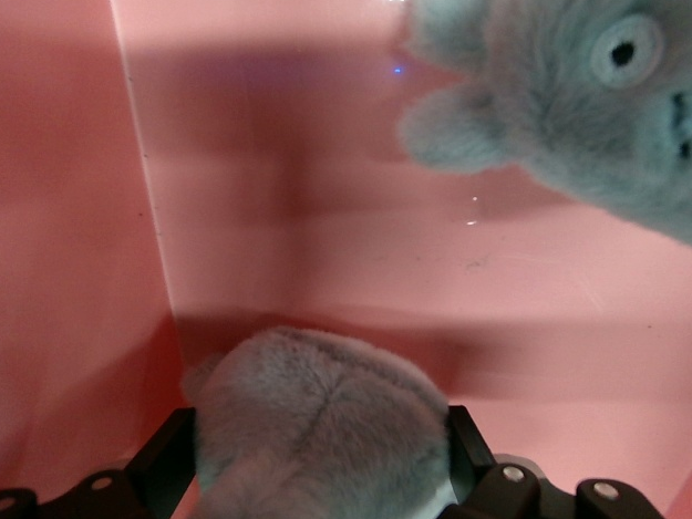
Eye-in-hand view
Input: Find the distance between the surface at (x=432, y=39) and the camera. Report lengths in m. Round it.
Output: ~0.11 m
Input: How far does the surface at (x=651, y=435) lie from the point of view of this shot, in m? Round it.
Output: ~0.17 m
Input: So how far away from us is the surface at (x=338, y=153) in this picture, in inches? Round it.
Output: ~5 in
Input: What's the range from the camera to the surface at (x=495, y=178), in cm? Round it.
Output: ~13 cm
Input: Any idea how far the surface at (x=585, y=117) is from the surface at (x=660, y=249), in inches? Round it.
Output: ~4 in
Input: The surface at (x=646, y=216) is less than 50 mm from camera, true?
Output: no
